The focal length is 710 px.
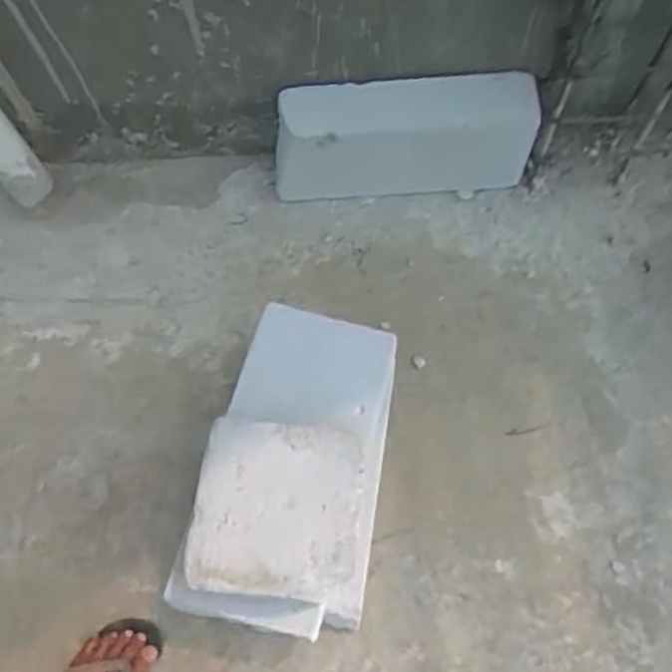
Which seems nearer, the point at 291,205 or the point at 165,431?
the point at 165,431

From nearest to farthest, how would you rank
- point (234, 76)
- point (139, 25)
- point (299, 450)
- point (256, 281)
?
point (299, 450) → point (139, 25) → point (234, 76) → point (256, 281)

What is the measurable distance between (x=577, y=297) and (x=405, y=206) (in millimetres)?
344

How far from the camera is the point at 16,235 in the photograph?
132.1cm

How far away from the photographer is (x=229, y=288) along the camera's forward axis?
1.30 m

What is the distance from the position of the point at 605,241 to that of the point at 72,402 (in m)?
0.97

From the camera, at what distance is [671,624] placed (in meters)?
1.04

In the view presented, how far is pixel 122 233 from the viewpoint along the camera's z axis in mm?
1316

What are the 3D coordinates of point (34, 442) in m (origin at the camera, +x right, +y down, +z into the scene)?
(-0.509, 0.179, 1.204)

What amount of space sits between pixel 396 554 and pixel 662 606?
0.40 metres

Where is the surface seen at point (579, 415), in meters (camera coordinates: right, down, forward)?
(0.398, 0.129, 1.165)

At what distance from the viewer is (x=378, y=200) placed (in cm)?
130.6

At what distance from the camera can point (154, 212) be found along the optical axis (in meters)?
1.32

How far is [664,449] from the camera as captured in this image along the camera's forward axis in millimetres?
1129

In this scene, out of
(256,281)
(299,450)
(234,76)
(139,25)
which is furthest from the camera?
(256,281)

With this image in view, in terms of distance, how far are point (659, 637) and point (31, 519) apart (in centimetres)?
98.2

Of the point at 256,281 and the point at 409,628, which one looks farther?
the point at 256,281

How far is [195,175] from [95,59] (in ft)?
1.05

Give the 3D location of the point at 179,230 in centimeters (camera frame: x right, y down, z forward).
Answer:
(-28.8, -19.4, 131.8)

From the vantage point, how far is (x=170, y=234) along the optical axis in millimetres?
1308

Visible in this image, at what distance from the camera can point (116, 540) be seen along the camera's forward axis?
3.745 ft

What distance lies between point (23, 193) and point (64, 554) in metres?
0.62

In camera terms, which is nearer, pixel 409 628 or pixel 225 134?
pixel 409 628
